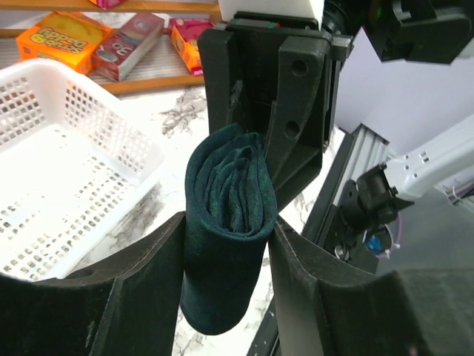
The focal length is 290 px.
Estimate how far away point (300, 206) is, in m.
0.58
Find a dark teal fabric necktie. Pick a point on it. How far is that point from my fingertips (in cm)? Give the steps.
Where the fingertips would meet: at (226, 218), depth ≈ 14.9 cm
Dark teal fabric necktie: at (231, 200), depth ≈ 13.6 cm
Forward = object depth − fingertip depth = 13.6 − 14.9 = -1.3 cm
Right of the fingertips ≈ 0.3 cm
Down from the fingertips ≈ -1.0 cm
Total distance = √(forward² + right² + down²) = √((-1.3)² + 0.3² + (-1.0)²) = 1.7 cm
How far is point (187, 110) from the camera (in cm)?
60.9
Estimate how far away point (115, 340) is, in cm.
6.6
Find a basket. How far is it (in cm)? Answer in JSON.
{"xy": [79, 165], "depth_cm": 46.7}
